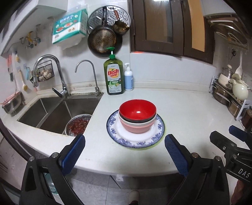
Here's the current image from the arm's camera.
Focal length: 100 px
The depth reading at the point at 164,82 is 25.6 inches.
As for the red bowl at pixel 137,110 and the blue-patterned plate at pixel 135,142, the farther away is the red bowl.
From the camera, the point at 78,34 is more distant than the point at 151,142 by 4.5 inches.
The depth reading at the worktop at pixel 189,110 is 17.5 inches.
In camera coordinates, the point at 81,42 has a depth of 20.3 inches.
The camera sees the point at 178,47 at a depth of 18.5 inches.
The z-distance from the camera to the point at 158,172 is 8.8 inches.
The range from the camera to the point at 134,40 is 22.2 inches.
